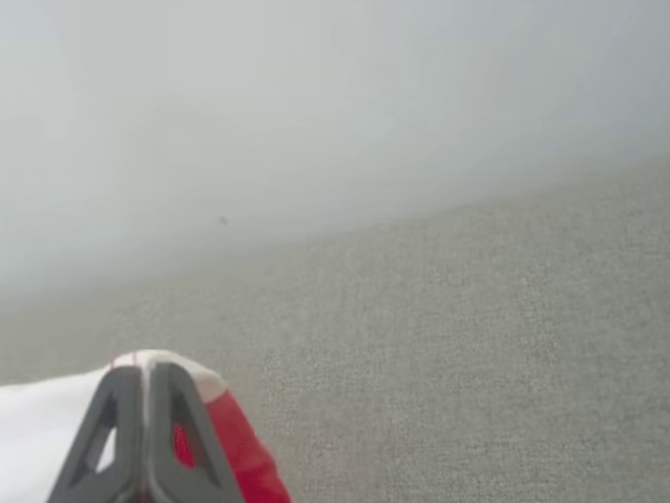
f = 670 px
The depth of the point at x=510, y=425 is 25.9 cm.
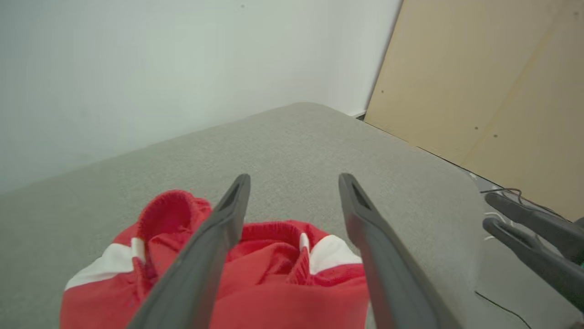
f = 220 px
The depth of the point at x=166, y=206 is 19.1 cm.
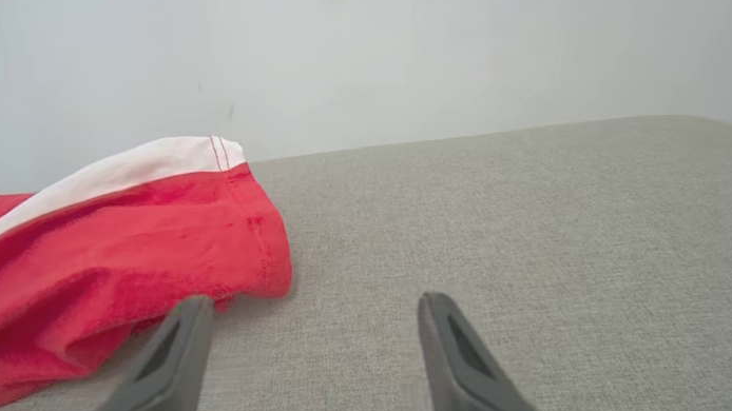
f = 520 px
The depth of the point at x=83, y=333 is 21.0 cm.
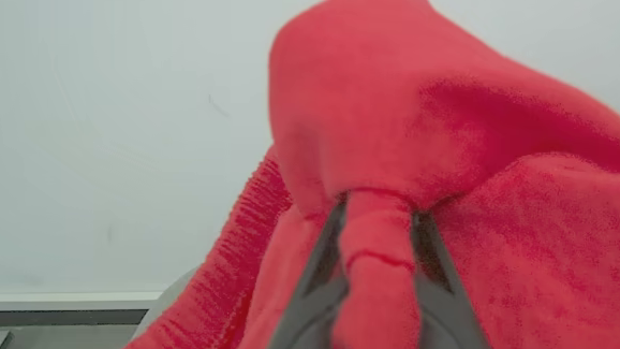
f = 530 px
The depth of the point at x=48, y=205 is 61.2 cm.
